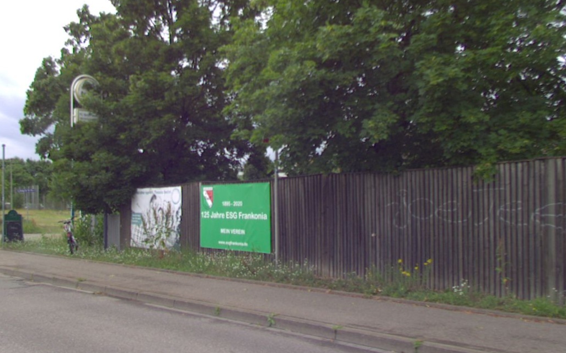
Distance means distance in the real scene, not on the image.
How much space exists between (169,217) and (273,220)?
3693 mm

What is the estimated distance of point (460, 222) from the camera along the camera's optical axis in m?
8.81

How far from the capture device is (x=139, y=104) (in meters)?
14.3

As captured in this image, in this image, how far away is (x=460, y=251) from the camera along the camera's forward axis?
28.8 ft

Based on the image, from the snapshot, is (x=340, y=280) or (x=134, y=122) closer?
(x=340, y=280)

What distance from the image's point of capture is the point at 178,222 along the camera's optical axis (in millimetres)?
14119

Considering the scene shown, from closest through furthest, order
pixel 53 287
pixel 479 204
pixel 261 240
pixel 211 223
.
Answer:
pixel 479 204 < pixel 53 287 < pixel 261 240 < pixel 211 223

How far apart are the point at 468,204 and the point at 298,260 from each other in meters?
3.67

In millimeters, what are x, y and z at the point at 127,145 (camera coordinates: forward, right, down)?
(14984, -4338, -862)

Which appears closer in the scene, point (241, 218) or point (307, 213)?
point (307, 213)

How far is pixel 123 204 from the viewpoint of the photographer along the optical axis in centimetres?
1542

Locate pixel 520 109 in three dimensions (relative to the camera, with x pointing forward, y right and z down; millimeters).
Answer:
(9239, 3708, -1014)

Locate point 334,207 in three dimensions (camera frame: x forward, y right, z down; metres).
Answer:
(10.60, 0.94, 0.59)

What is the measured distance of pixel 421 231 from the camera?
9.22 metres

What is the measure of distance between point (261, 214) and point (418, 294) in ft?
14.3

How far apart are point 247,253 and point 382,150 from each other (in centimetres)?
395

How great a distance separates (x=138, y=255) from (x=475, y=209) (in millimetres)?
8674

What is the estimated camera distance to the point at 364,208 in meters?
10.1

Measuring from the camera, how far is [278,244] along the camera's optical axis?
1153 centimetres

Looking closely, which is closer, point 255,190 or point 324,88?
point 324,88

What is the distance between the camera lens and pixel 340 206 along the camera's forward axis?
10.4 metres

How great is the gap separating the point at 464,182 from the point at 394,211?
1.31 metres

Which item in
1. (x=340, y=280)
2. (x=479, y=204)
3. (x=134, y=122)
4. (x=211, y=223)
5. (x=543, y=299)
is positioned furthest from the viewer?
(x=134, y=122)
